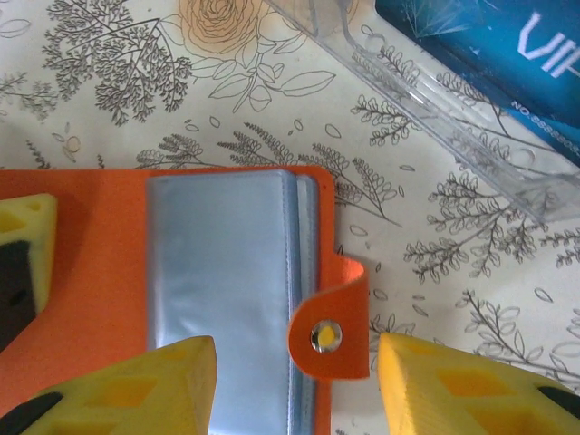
**Question:** I wonder if the spot at (69,145) is further away from the camera than the spot at (546,285). Answer in JSON.
**Answer:** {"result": true}

**Question:** Depth to the spot at (200,160), please. (Unit: centimetres) Answer in JSON.
**Answer:** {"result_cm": 14.3}

**Question:** quick q: the spot at (12,124) farther from cam than the spot at (439,129)? Answer in JSON.
**Answer:** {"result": true}

**Question:** From the camera, how far is the spot at (244,44) (centimetres)? Answer in JSON.
**Answer:** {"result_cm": 13.7}

**Question:** Measure how far the spot at (12,124) and the spot at (200,160) are from each other. (Unit: centimetres) Answer in JSON.
**Answer:** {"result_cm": 10.6}

